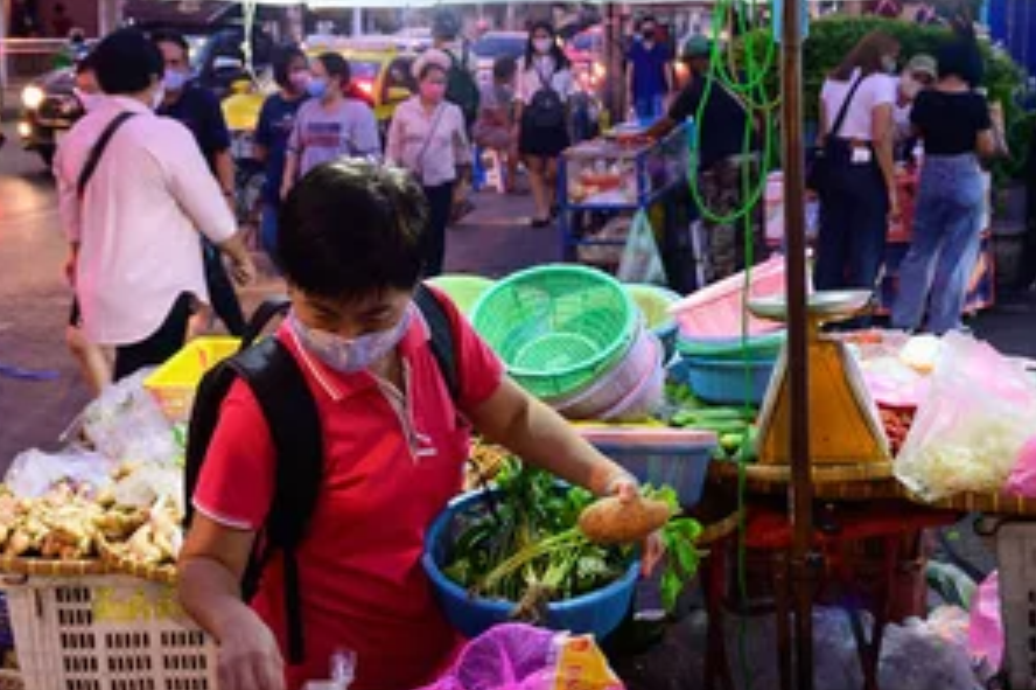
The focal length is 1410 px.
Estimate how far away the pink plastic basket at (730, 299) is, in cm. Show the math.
Edges: (677, 331), (785, 283)
Actual size ≈ 38.2 cm
Apparent size = √((785 - 677)² + (331 - 283)²) = 118 px
Depth = focal length · actual size / apparent size = 1410 · 38.2 / 118 = 456.5 cm
